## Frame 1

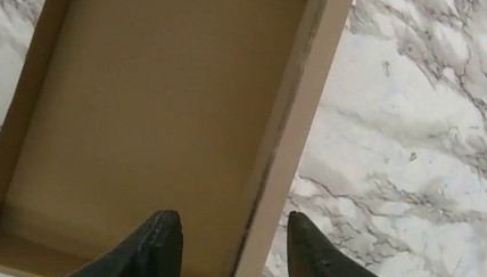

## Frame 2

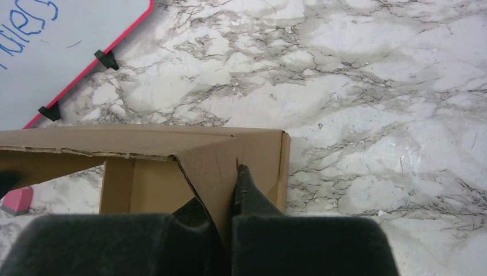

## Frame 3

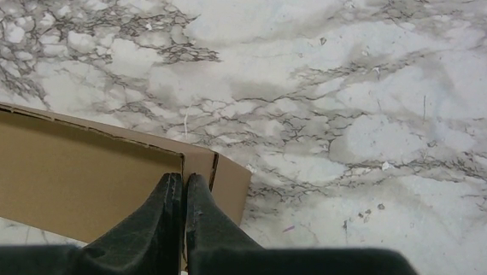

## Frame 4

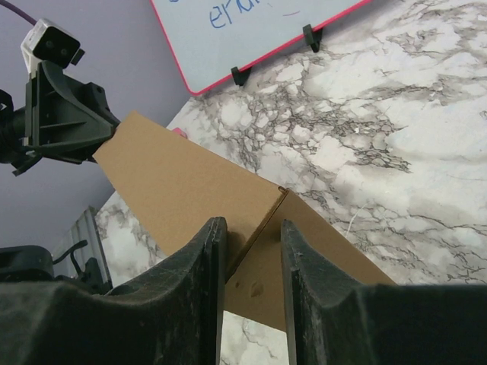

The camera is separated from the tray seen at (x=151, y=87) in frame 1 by 372 mm.
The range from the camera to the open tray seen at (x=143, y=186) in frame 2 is 376 mm.
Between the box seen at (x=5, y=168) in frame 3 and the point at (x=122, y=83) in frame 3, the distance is 207 mm.
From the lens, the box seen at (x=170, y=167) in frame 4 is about 220 mm away.
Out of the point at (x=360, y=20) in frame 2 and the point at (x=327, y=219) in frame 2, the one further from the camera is the point at (x=360, y=20) in frame 2.
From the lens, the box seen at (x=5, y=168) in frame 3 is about 201 mm away.
